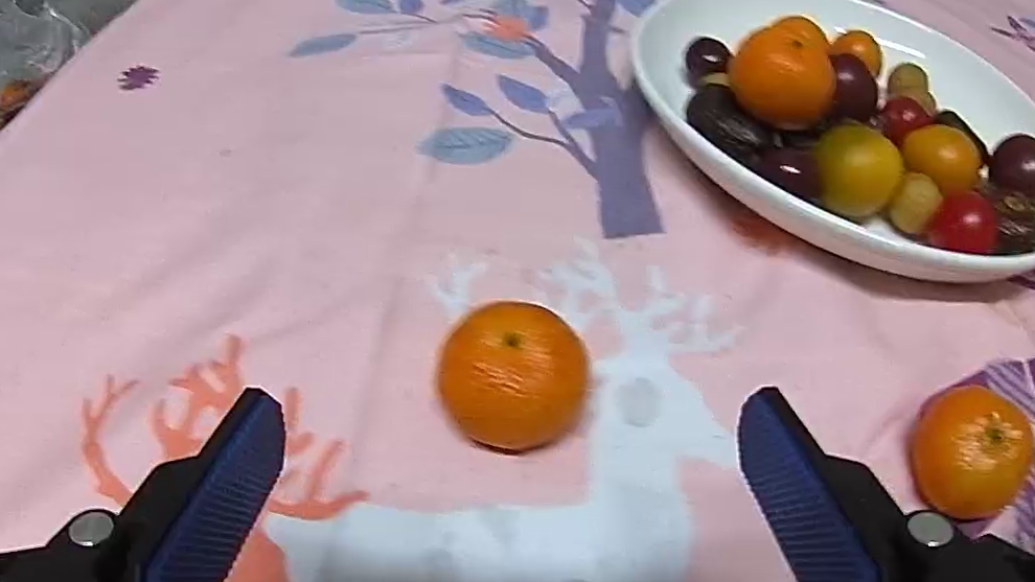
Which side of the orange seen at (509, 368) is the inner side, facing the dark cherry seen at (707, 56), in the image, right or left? Right
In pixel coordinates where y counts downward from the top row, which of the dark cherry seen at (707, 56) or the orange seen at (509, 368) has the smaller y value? The dark cherry
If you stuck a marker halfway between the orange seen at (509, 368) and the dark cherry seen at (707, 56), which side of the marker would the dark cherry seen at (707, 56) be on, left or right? Right
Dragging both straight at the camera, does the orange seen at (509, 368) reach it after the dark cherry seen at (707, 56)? No
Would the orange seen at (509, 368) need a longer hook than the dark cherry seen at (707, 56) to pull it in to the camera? No
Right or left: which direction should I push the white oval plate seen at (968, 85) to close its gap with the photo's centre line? Left
